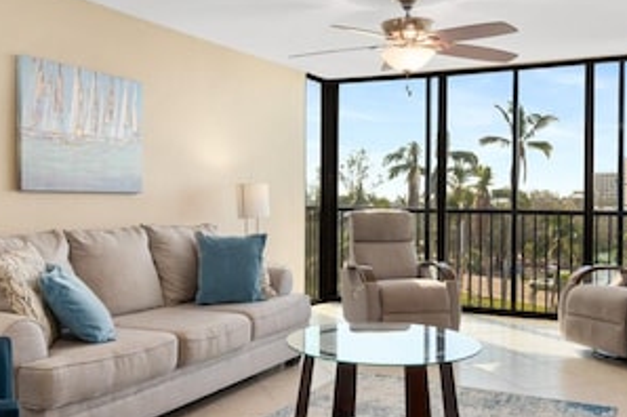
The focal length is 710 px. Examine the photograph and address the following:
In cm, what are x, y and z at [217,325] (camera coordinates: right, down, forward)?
(-52, 63, 386)

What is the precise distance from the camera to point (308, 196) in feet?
24.2

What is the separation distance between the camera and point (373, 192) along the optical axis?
24.4 feet

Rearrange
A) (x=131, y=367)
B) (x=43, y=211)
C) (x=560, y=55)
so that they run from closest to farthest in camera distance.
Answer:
1. (x=131, y=367)
2. (x=43, y=211)
3. (x=560, y=55)

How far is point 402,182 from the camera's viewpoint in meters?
7.27

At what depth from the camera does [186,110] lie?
538 centimetres

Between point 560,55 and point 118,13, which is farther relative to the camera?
point 560,55

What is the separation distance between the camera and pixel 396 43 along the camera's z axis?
173 inches

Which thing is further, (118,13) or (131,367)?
(118,13)

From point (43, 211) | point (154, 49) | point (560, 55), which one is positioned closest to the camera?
point (43, 211)

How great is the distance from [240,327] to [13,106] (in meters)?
1.79

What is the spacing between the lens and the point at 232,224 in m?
5.98

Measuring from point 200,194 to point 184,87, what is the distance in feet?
2.76

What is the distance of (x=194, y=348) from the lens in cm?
365

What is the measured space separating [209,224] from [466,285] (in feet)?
9.35

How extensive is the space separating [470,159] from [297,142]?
5.52 feet

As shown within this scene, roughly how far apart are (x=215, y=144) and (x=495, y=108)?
279cm

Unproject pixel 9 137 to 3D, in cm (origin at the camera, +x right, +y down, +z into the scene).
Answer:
(-171, -40, 396)

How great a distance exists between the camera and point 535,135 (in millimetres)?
6692

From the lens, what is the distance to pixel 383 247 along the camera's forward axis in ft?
19.4

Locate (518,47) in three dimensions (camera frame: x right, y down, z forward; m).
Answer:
(1.64, -1.29, 5.76)

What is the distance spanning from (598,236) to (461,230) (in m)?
1.24

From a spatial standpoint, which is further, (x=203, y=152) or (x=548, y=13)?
(x=203, y=152)
